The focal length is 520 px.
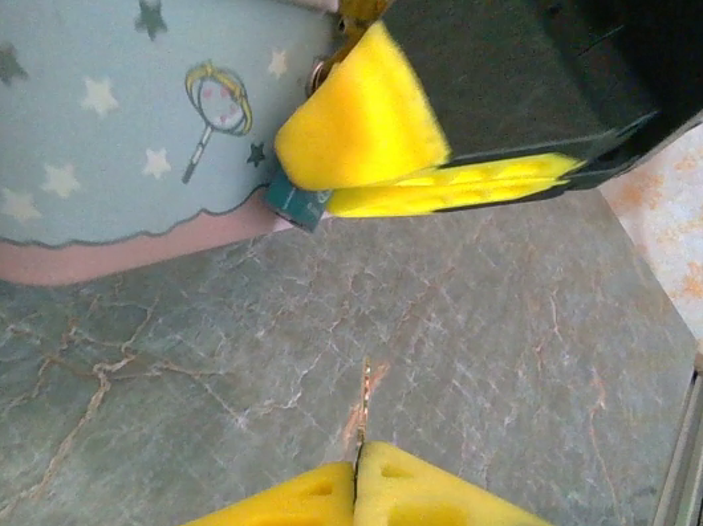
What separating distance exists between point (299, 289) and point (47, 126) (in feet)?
0.542

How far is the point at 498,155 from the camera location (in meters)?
0.112

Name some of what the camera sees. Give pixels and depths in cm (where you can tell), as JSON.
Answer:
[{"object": "padlock", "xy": [296, 202], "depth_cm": 13.0}, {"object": "key", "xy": [365, 392]}]

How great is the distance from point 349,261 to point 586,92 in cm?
18.3

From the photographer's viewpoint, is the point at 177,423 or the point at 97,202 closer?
the point at 97,202

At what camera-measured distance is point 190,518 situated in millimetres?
167

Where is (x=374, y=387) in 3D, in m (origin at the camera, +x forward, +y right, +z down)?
(0.249, 0.011, 0.060)

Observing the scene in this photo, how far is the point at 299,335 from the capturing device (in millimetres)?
234

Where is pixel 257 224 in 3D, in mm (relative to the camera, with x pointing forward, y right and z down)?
(138, -25, -10)

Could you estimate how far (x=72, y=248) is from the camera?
0.101 meters

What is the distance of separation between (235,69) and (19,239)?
55 mm

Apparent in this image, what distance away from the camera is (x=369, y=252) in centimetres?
29.8

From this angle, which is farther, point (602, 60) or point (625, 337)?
point (625, 337)

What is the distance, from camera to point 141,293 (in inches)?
7.66

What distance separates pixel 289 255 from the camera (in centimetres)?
25.5

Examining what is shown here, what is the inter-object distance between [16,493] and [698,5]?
7.74 inches

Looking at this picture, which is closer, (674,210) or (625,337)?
(625,337)

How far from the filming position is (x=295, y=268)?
253 mm
